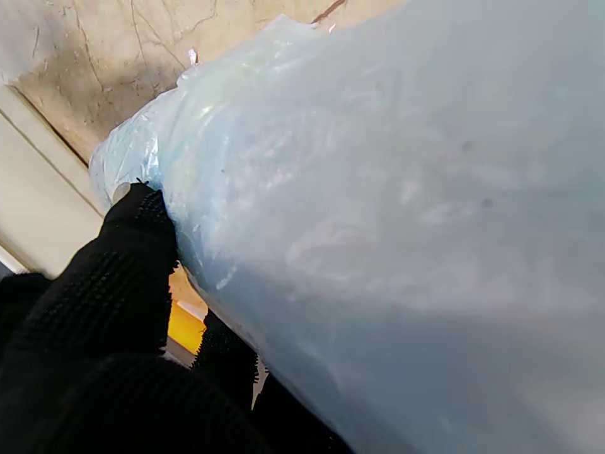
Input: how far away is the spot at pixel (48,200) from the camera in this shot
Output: 14.6 inches.
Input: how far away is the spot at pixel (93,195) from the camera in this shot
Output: 15.9 inches.
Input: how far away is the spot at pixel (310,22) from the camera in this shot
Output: 4.8 inches.
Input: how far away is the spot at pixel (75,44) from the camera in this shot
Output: 9.2 inches.
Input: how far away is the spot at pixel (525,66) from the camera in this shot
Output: 3.2 inches.
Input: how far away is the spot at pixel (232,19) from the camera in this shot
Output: 5.7 inches.
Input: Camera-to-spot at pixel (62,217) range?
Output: 14.9 inches.
